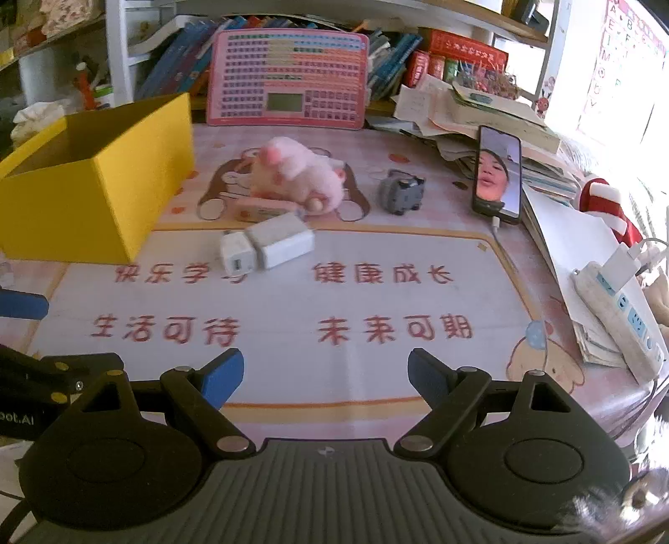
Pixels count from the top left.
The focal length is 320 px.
Input: closer to camera: the pink toy tablet or the pink plush pig @ [287, 170]?
Output: The pink plush pig
Input: What size is the pink plush pig @ [287, 170] along its longest edge in inches?
Output: 3.9 inches
